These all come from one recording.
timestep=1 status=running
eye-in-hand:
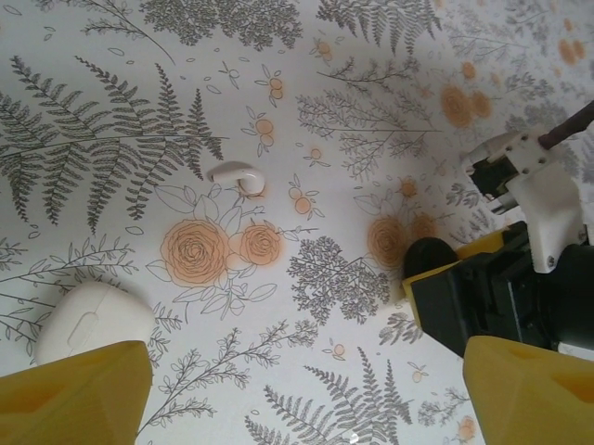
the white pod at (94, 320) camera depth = 17 cm
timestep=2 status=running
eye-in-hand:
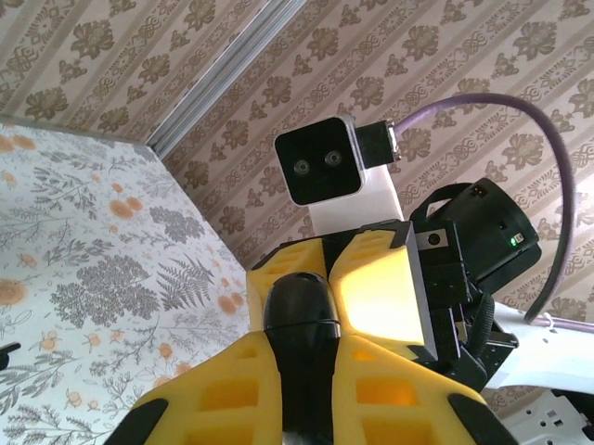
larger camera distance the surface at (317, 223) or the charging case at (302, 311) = the surface at (317, 223)
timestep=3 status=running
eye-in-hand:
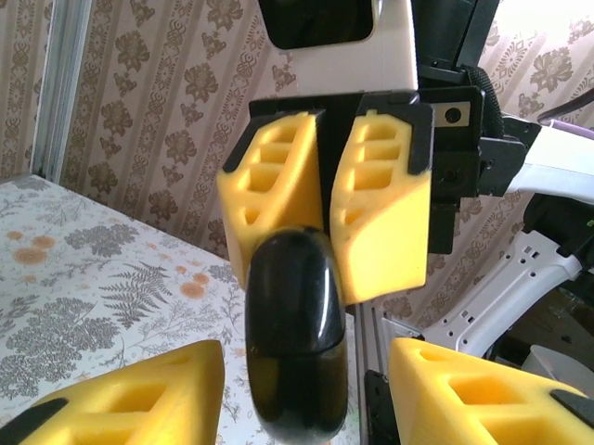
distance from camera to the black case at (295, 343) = 7 cm
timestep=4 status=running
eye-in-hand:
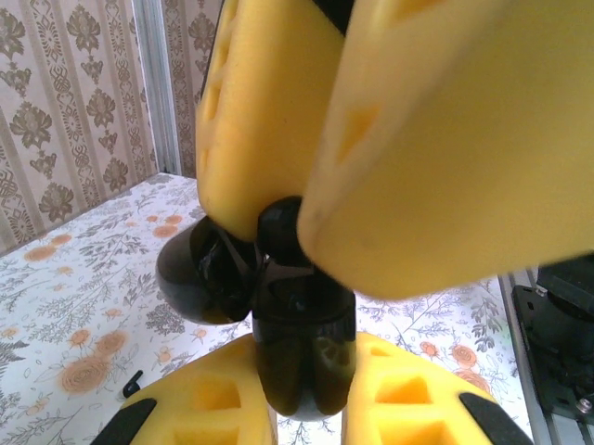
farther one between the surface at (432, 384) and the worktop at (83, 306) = the worktop at (83, 306)
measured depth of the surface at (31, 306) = 45 cm
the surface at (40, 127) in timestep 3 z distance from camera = 72 cm
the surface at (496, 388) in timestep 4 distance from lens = 38 cm
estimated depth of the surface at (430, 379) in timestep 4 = 7 cm
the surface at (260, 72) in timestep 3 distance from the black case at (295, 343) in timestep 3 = 68 cm
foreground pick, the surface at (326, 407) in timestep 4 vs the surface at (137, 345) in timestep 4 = the surface at (326, 407) in timestep 4
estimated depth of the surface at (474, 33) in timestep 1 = 40 cm
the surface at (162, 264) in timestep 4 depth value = 7 cm
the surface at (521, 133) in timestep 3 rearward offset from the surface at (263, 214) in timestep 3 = 16 cm
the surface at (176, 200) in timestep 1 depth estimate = 22 cm
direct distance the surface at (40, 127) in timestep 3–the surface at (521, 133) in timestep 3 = 83 cm
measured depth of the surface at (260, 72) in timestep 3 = 67 cm
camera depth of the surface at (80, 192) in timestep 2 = 54 cm
